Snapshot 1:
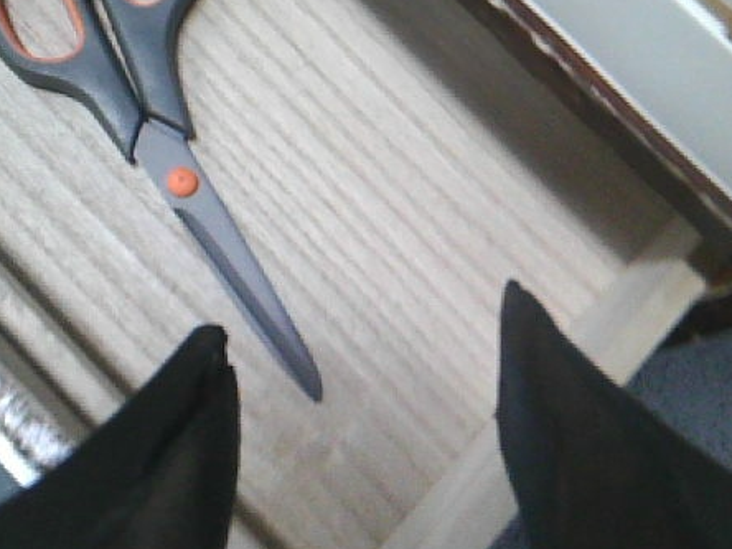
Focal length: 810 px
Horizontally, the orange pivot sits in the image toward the left.
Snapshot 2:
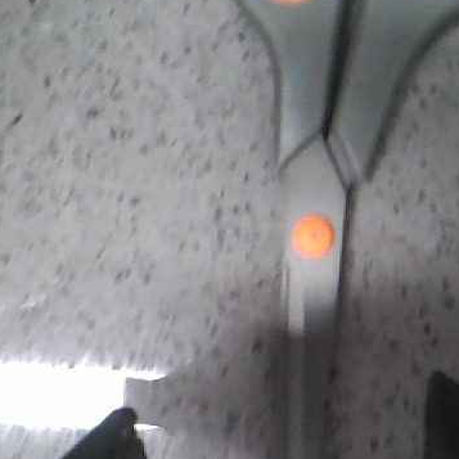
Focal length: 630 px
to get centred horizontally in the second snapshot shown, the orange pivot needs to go left.
